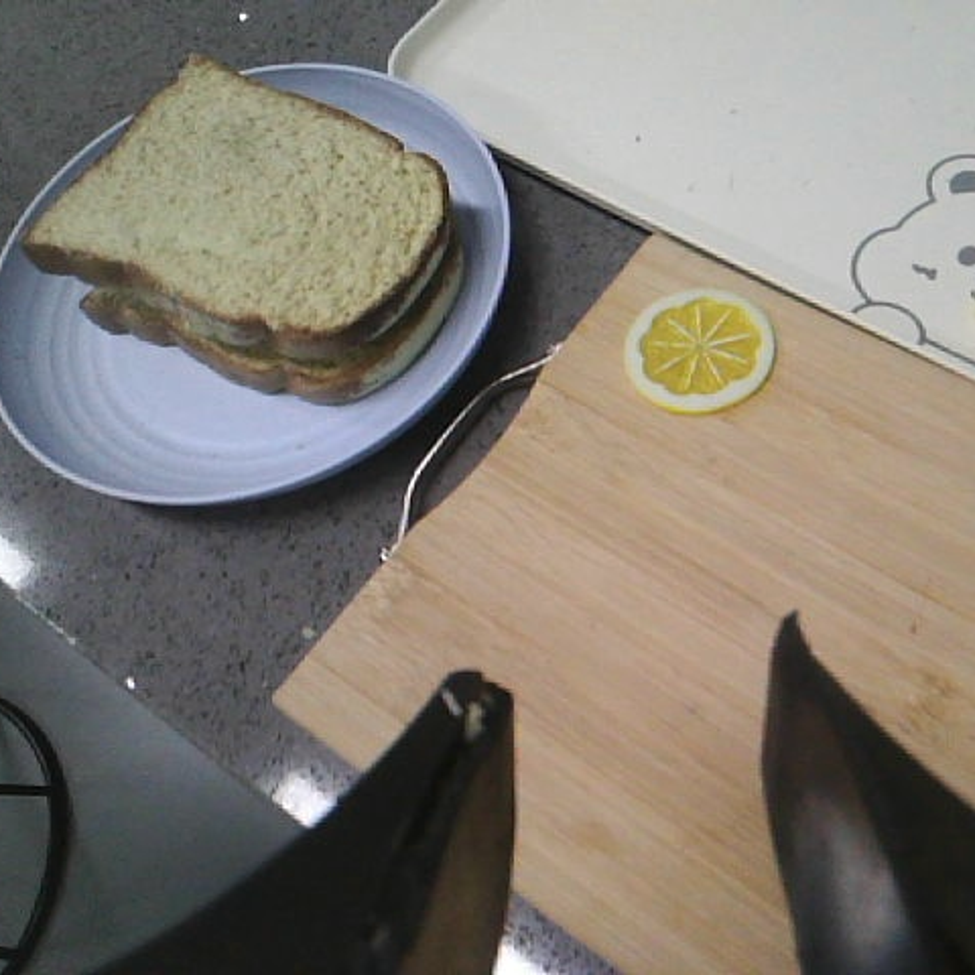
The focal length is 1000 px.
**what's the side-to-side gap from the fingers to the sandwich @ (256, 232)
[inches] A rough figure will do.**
Left: 6 inches

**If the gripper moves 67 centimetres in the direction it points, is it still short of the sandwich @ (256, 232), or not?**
Nope

